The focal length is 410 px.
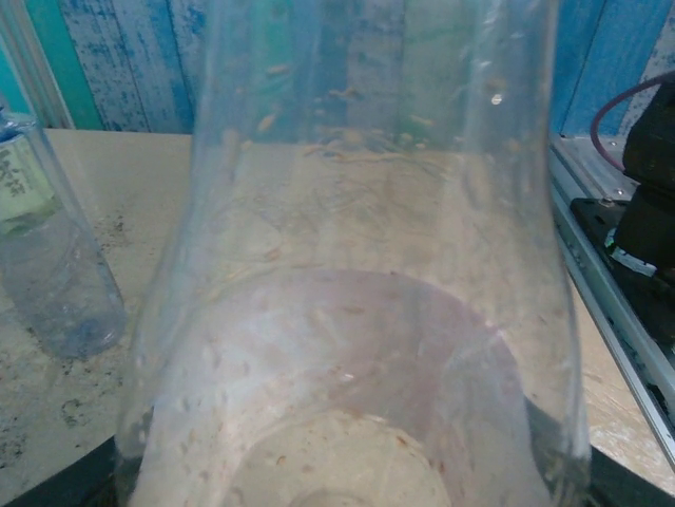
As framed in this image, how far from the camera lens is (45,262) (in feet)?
0.762

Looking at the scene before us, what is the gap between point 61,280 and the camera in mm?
244

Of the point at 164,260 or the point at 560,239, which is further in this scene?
the point at 560,239

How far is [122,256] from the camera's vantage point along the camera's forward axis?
0.375 meters

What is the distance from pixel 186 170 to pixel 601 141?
58.8 centimetres

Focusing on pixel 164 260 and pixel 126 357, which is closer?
pixel 126 357

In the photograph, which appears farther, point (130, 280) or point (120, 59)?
point (120, 59)

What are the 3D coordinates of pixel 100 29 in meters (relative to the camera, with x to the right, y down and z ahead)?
(-0.345, -0.325, 0.588)

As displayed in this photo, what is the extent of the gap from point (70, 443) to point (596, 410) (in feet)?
1.047

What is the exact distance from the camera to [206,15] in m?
0.559

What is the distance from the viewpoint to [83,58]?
61.8 cm

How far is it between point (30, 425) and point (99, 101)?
0.577 metres

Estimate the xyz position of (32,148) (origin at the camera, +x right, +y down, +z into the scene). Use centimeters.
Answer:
(-15.8, -5.4, 21.0)

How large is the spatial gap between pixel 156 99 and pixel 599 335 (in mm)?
663

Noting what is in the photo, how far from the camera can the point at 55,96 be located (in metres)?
0.648

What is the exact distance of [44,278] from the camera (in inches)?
9.33

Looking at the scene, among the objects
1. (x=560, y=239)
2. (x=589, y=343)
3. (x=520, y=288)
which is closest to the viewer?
(x=589, y=343)

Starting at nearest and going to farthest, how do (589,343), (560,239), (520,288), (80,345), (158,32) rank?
(80,345) → (589,343) → (520,288) → (560,239) → (158,32)

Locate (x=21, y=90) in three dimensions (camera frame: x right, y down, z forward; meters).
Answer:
(-0.481, -0.247, 0.616)

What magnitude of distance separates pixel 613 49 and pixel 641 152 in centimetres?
33.3

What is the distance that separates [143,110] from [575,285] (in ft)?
2.149

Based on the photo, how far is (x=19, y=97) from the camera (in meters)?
0.614

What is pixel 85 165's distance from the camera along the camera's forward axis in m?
0.521
